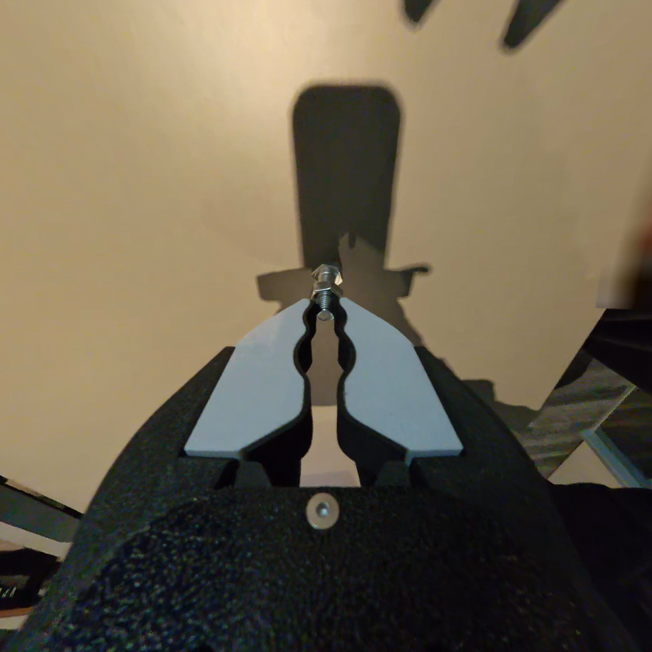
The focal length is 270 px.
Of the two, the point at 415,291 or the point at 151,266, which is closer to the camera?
the point at 151,266

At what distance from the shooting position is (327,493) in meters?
0.05

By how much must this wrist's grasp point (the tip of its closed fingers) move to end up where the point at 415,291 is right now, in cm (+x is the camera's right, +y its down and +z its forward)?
(5.9, -1.3, 3.5)

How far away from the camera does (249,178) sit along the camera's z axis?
0.13 m

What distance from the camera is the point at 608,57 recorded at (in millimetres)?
111

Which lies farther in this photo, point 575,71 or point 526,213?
point 526,213

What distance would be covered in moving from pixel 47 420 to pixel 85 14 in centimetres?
28.9

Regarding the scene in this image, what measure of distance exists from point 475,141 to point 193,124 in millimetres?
126

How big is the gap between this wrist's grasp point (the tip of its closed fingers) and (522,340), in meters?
0.17

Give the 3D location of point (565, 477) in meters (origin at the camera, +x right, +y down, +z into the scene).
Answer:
(2.048, 1.295, 2.341)

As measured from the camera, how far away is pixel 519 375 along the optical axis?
243 mm

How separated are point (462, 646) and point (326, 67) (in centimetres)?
16.3

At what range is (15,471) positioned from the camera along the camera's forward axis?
0.29 meters

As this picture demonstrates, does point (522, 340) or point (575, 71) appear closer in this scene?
point (575, 71)

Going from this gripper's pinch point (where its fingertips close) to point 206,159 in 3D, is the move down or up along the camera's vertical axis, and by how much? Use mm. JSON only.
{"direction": "up", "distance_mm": 66}

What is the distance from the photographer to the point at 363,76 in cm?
11.1

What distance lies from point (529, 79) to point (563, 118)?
2.6 cm

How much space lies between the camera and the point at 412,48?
4.18 inches

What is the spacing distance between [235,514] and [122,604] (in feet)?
0.06

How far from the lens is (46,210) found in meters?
0.13

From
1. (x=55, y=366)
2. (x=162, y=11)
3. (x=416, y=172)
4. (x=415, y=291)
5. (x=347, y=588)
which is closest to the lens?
(x=347, y=588)

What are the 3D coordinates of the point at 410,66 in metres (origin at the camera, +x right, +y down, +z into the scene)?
(0.034, -0.104, 0.109)

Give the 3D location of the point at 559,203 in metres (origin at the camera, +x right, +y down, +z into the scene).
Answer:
(0.126, -0.066, 0.148)

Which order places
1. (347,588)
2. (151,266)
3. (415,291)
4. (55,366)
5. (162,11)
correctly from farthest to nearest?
(55,366) > (415,291) > (151,266) > (162,11) > (347,588)

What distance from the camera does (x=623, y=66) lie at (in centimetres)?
11.3

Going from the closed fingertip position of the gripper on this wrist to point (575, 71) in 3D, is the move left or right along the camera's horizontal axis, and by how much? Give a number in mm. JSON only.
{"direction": "right", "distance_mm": 104}

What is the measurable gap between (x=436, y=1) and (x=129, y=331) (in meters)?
0.23
